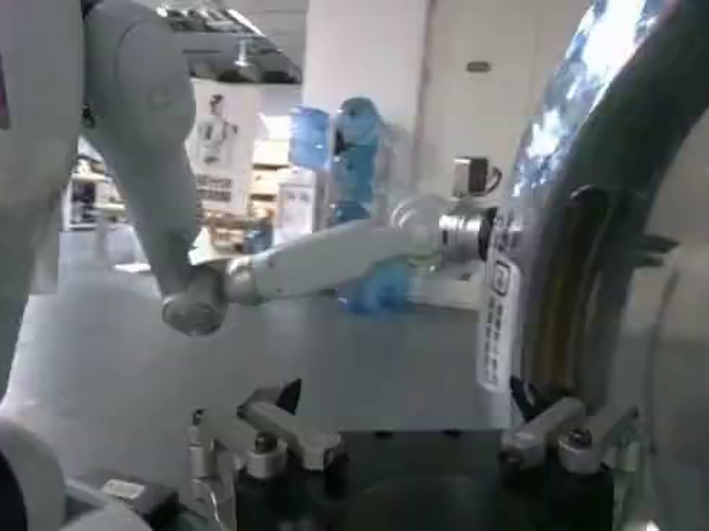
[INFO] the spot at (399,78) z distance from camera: 3.17m.
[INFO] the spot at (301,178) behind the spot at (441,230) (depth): 2.41m.
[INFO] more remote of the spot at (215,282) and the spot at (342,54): The spot at (342,54).
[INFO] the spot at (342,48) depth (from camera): 3.20m.
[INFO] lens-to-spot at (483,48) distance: 3.11m.
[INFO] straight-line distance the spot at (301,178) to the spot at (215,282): 2.35m.
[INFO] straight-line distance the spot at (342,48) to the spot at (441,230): 2.98m.
